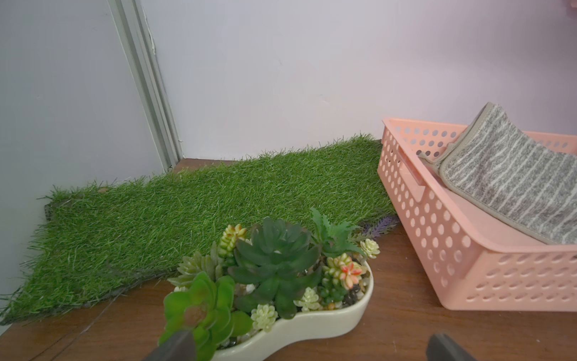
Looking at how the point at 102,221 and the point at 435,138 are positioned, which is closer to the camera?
the point at 102,221

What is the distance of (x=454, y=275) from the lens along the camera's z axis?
0.639ft

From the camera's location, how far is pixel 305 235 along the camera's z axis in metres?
0.20

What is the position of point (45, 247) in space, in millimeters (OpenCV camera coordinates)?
(-247, 65, 263)

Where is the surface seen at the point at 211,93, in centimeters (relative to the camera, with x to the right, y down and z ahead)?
(-14.1, -15.1, 47.3)

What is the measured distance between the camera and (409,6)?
1.213 ft

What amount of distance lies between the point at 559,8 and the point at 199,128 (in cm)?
62.4

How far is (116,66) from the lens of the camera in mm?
381

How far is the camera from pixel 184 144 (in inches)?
20.82

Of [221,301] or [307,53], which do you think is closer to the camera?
[221,301]

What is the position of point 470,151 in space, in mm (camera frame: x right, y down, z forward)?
(278, -42, 347)

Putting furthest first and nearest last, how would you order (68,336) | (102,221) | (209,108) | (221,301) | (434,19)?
(209,108) → (434,19) → (102,221) → (68,336) → (221,301)

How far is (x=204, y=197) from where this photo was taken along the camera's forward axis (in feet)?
1.15

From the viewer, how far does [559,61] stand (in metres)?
0.37

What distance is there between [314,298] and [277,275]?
34 millimetres

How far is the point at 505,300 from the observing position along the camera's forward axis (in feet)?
0.62

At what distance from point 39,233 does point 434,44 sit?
0.58 m

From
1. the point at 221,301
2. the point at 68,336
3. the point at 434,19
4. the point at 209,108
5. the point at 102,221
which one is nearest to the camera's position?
the point at 221,301

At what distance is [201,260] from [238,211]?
0.13 meters

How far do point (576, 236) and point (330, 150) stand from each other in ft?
1.17

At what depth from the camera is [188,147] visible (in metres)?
0.53

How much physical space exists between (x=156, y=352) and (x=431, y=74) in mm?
493

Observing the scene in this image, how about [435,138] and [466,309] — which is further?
[435,138]
